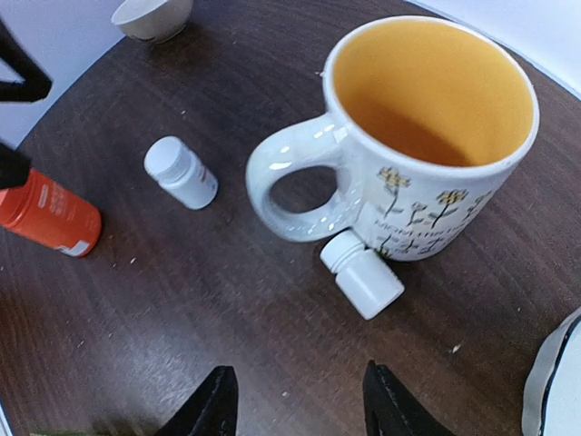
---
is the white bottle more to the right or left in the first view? left
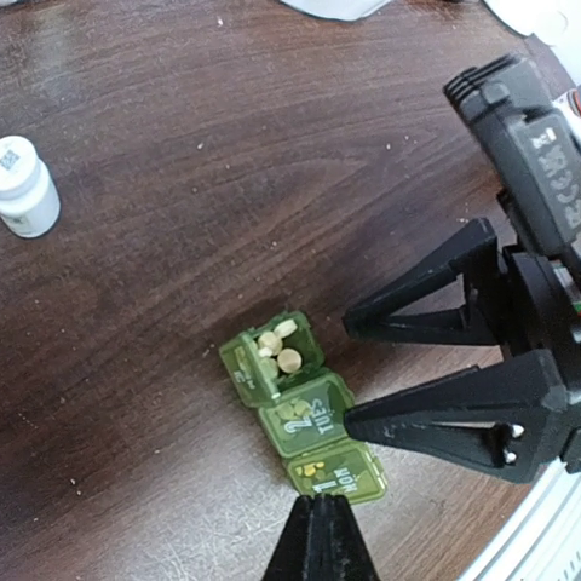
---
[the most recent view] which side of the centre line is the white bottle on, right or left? left
